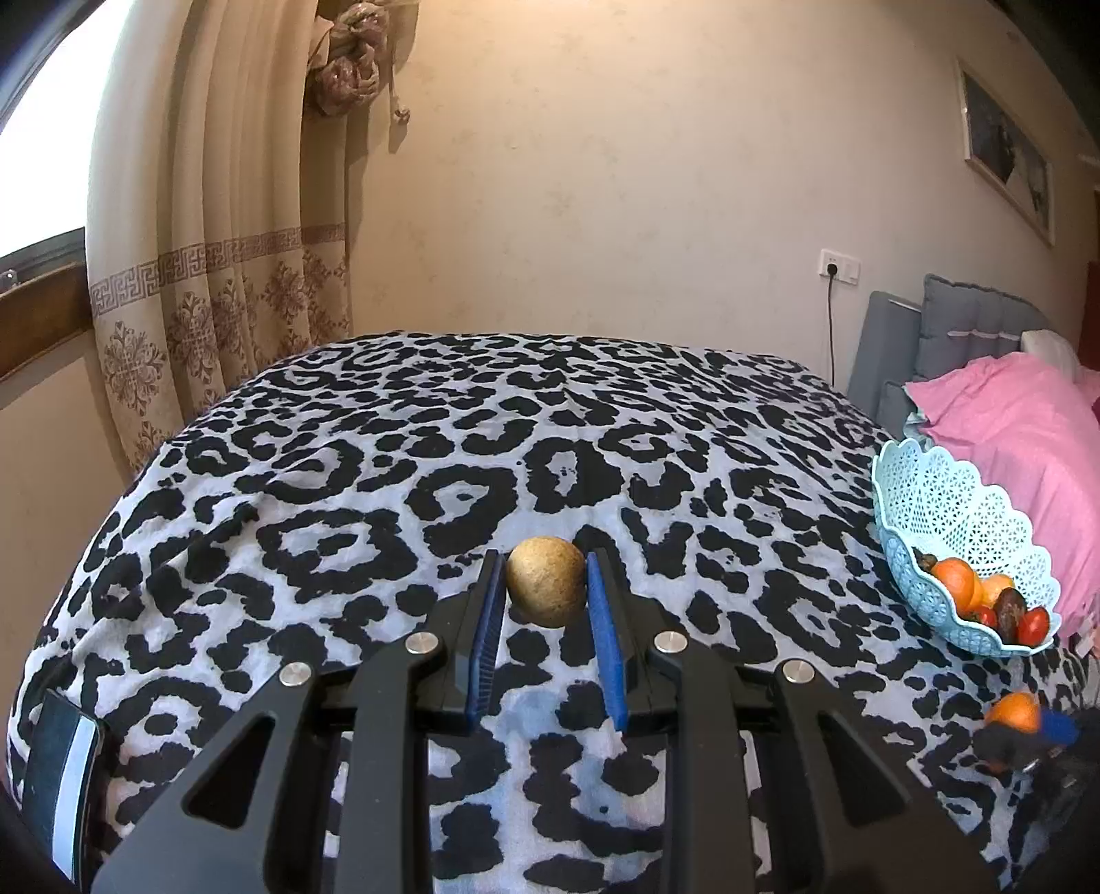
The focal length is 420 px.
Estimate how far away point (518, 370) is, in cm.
43.6
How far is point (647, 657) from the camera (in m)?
0.072
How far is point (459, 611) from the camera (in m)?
0.088
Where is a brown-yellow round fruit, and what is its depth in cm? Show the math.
Pixel: (544, 572)
Opposite edges: (546, 536), (546, 626)
Apparent size = 626 - 536 = 90 px
Physical size ≈ 2.7 cm
Distance = focal length × physical size / apparent size = 420 × 2.7 / 90 = 12.6 cm
